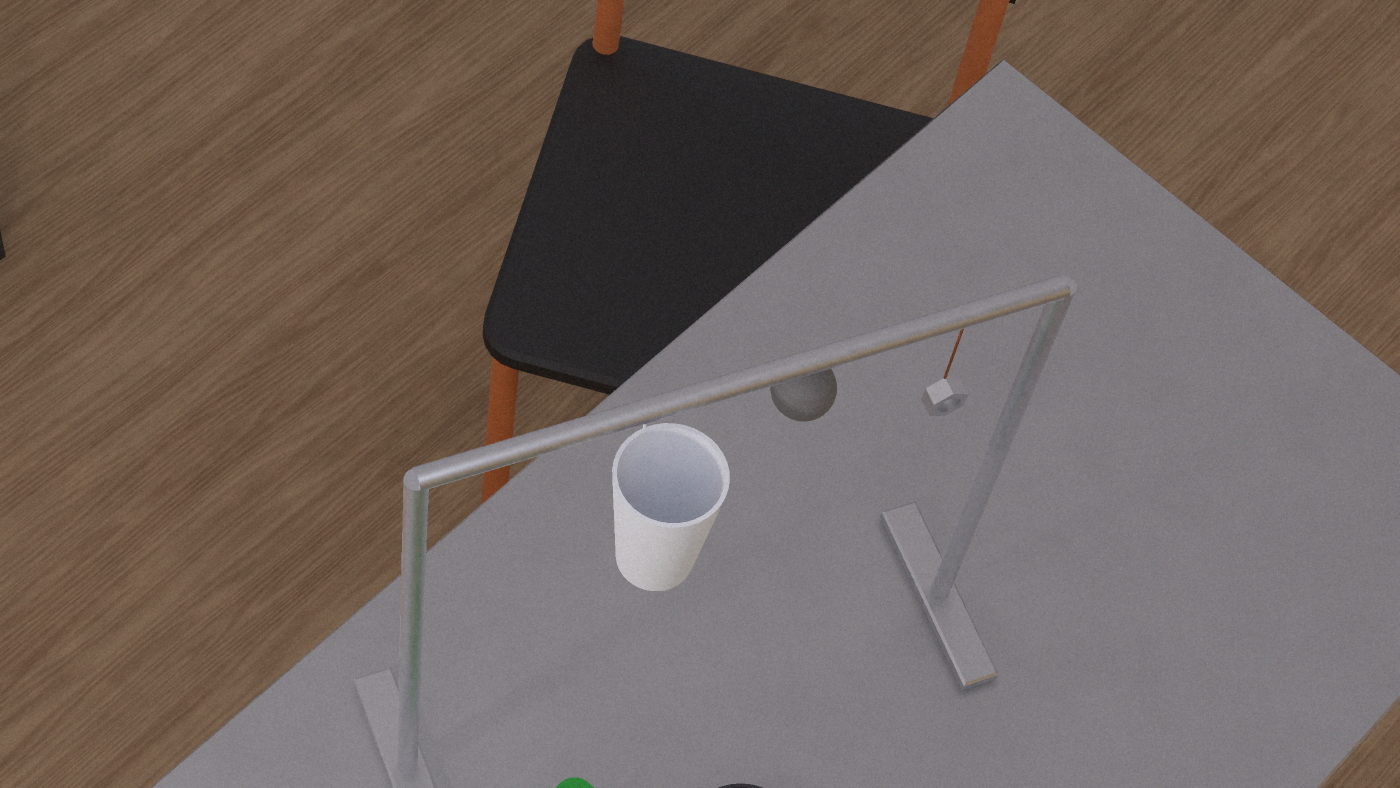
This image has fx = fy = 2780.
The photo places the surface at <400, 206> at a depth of 11 ft.
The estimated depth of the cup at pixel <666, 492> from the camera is 6 ft.
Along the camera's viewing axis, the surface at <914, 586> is 7 ft out.
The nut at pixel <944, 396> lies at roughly 6 ft from the camera.
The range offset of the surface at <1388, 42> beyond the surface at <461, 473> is 7 ft.
